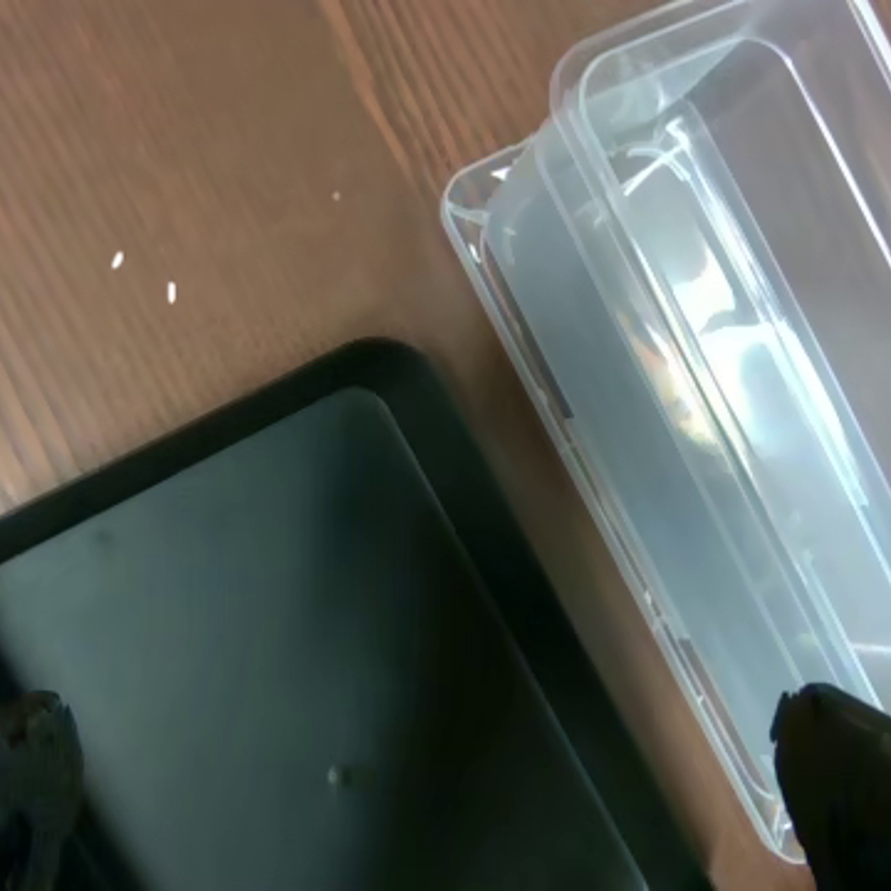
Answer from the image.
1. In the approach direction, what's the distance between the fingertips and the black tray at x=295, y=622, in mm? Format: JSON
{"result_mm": 165}
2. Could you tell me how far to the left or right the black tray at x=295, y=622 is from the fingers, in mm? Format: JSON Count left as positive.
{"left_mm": 46}
